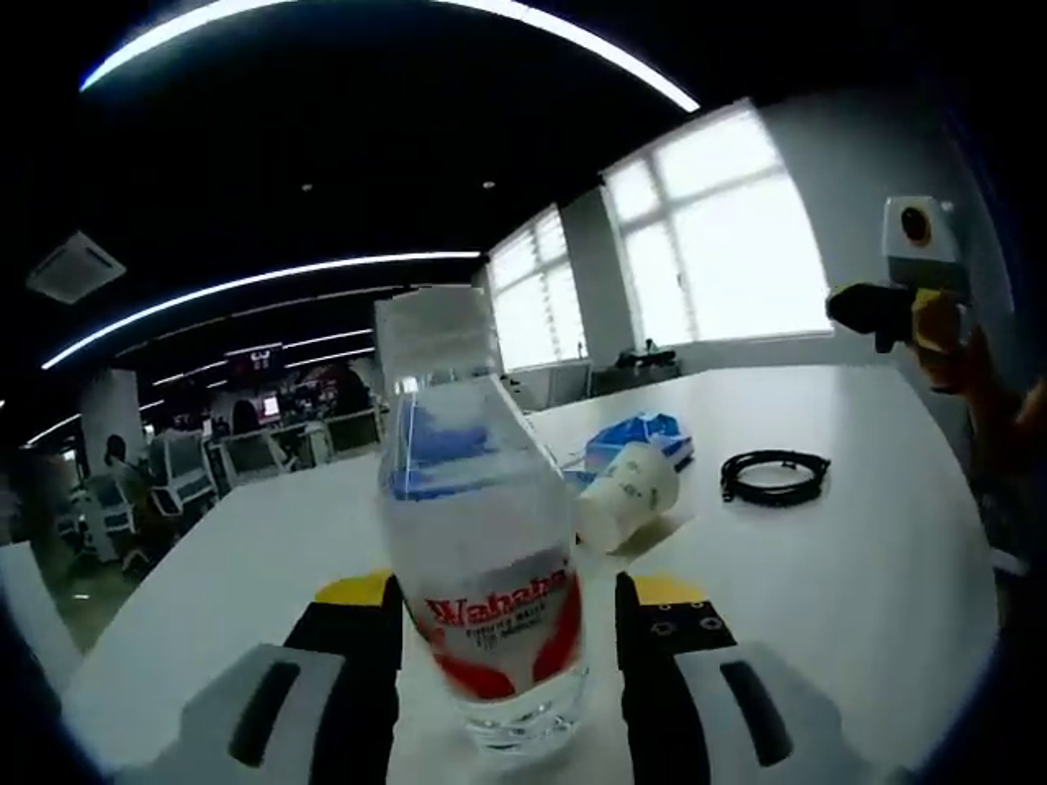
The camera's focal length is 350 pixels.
If the ratio of the length of the white cap near (x=437, y=327) to the length of the paper cup were reported as greater than 1, would that be an error?
yes
Suppose a depth-based mist overlay is applied to the picture. Which of the paper cup or the white cap near (x=437, y=327) would be hidden less by the mist?
the white cap
If an opening were sized for the paper cup but the white cap near (x=437, y=327) needed to pass through, would it be too narrow or too wide?
too wide
If a box is put right beside the white cap near (x=437, y=327) on its right-hand side in the picture, is it horizontally closer to the paper cup than the white cap near (x=437, y=327) is?
yes
To guide a person at the camera from the paper cup to the white cap near (x=437, y=327), do I say go left or right?
left
When painting this scene from back to front, would the white cap near (x=437, y=327) be painted before the paper cup?
no
